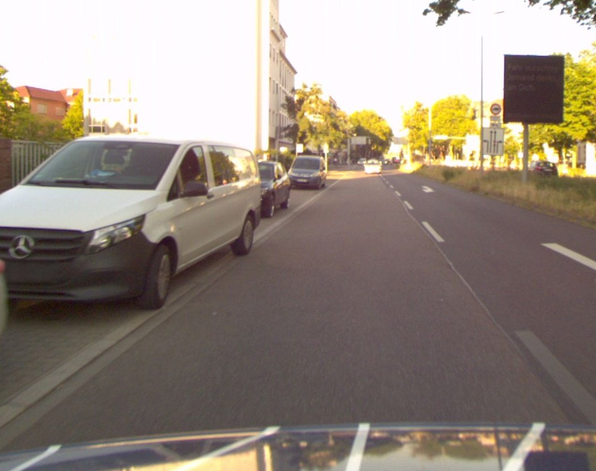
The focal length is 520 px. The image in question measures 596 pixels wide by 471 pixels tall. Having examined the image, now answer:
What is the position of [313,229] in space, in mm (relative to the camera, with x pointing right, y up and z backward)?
(476, 160, -12622)

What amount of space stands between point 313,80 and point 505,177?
43.1 meters

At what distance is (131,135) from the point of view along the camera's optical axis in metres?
64.6

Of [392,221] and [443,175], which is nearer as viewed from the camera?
[392,221]

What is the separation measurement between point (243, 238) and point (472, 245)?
419cm

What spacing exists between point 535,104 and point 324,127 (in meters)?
41.4

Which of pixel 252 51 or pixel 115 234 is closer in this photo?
pixel 115 234

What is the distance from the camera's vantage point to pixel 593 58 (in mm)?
63485

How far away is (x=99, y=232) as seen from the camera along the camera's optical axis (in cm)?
516

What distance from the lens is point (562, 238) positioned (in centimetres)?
967

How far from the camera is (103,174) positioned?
284 inches

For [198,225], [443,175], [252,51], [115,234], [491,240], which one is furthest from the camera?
[252,51]

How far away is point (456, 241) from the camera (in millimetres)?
9901

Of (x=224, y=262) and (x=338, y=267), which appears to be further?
(x=224, y=262)

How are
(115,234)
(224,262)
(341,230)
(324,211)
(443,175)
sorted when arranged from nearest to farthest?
(115,234), (224,262), (341,230), (324,211), (443,175)

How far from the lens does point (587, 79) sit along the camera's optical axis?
5168cm

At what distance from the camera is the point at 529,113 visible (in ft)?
61.5

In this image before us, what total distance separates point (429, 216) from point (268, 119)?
43.2 meters

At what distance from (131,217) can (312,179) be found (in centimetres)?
2167

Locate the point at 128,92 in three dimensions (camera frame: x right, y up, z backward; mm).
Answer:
(-19866, 17335, -63575)

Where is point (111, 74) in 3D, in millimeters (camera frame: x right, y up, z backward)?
(-22008, 19566, -63788)

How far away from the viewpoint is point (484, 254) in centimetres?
850

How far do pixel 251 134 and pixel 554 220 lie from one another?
146 ft
